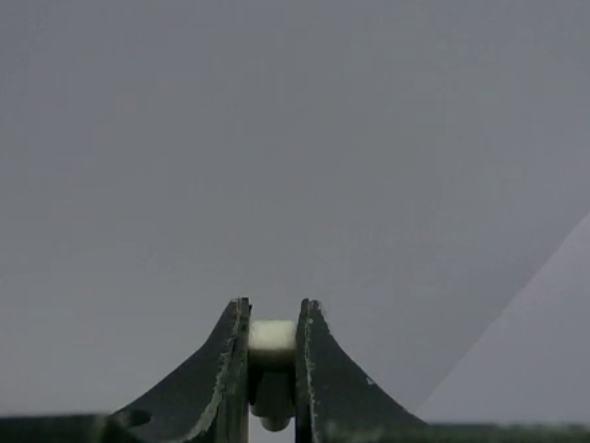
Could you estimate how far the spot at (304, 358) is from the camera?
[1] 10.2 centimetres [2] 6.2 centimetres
[1]
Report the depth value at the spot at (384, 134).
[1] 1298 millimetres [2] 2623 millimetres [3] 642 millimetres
[3]
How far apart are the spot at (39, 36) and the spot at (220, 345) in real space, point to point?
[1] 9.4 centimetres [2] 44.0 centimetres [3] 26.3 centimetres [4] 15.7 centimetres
[2]
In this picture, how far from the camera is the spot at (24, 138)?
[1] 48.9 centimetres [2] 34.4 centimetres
[1]
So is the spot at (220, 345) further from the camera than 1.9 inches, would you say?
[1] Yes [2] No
[1]
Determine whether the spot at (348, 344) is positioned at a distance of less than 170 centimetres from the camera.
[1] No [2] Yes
[2]
